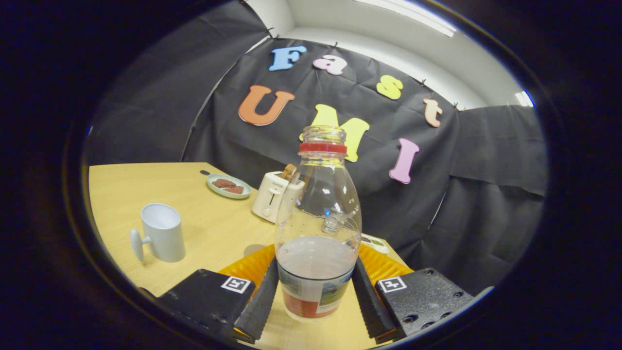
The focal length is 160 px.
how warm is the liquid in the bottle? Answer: I can't tell the liquid's temperature from a photo.
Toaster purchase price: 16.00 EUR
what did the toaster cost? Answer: 16.00 EUR
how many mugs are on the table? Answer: There is one mug on the table.
So which is further, the bottle located at [317, 229] or the table located at [204, 219]? Answer: The table.
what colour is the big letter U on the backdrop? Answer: The letter U is orange.
Which object lies further away from the lens, the spot at pixel [289, 103] or the spot at pixel [321, 186]? Answer: The spot at pixel [289, 103].
